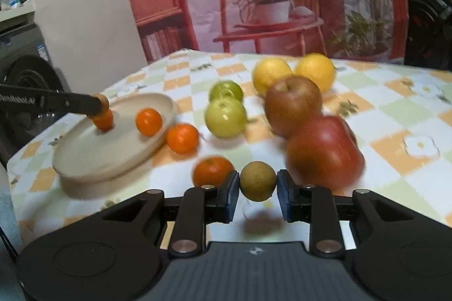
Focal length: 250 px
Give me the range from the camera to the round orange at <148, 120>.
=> Approximately 0.287 m.
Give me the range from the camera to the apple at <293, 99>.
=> Approximately 0.234 m.
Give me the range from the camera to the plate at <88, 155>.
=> Approximately 0.283 m.
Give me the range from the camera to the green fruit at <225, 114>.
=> Approximately 0.260 m.
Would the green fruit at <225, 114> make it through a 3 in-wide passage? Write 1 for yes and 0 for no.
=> 1
